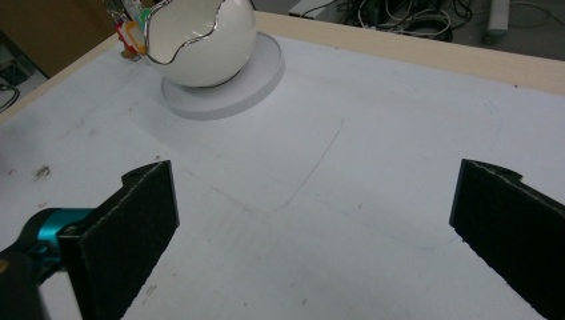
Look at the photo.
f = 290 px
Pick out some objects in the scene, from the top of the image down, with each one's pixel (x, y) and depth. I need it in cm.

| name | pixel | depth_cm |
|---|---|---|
| white cable | [387, 27] | 144.4 |
| white ceramic bowl | [192, 43] | 28.6 |
| round white base | [264, 70] | 35.9 |

